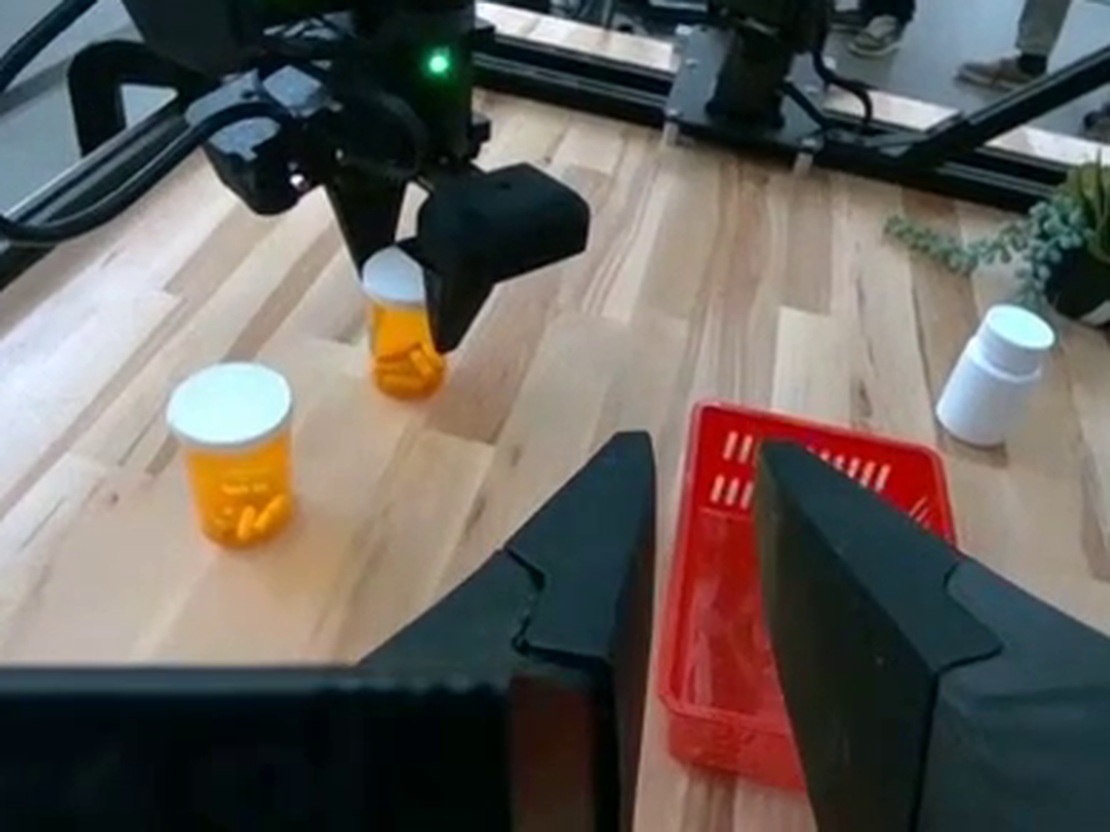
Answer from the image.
Before I go further, how long is the pill bottle at [233, 401], in inches? Number only. -> 3.0
How far into the scene is the pill bottle at [233, 401], counting from the camera, in inches? Number only. -> 14.1
